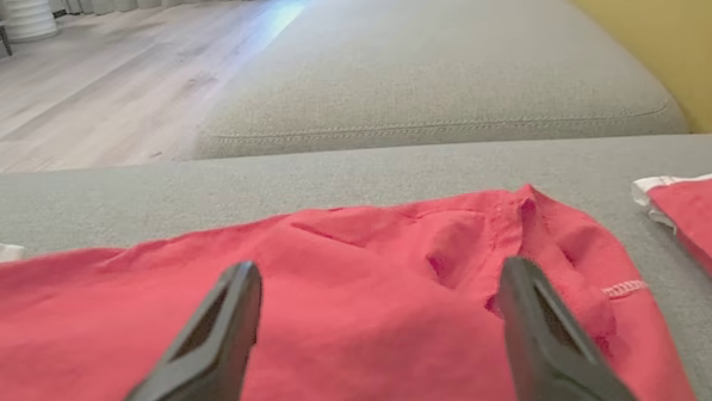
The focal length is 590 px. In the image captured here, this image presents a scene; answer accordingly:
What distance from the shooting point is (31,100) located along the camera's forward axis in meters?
2.13

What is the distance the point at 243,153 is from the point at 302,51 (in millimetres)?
236

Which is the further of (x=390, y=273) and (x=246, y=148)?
(x=246, y=148)

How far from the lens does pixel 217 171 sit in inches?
17.58

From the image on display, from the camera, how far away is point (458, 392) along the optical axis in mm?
168

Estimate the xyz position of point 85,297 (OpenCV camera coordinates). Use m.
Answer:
(-0.121, 0.043, 0.262)

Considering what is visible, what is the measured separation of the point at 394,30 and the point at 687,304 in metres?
0.68

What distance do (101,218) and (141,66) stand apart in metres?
2.26

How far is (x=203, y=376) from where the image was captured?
8.1 cm

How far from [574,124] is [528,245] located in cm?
37.7

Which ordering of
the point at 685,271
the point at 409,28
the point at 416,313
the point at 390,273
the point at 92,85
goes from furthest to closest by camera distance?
the point at 92,85, the point at 409,28, the point at 685,271, the point at 390,273, the point at 416,313

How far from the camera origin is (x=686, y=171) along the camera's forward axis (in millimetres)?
379

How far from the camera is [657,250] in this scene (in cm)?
29.3

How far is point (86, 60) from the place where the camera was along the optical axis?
262.3 centimetres

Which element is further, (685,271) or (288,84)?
(288,84)

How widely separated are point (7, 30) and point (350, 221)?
3444mm

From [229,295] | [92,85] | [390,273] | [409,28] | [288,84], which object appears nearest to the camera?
[229,295]

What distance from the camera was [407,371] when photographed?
0.565ft

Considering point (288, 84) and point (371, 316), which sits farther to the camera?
point (288, 84)

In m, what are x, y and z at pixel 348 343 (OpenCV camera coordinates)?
(-0.002, 0.044, 0.180)

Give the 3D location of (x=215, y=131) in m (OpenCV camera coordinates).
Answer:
(-0.156, -0.076, 0.661)

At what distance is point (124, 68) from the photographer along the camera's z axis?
95.94 inches

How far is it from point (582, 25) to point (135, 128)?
134.6 centimetres
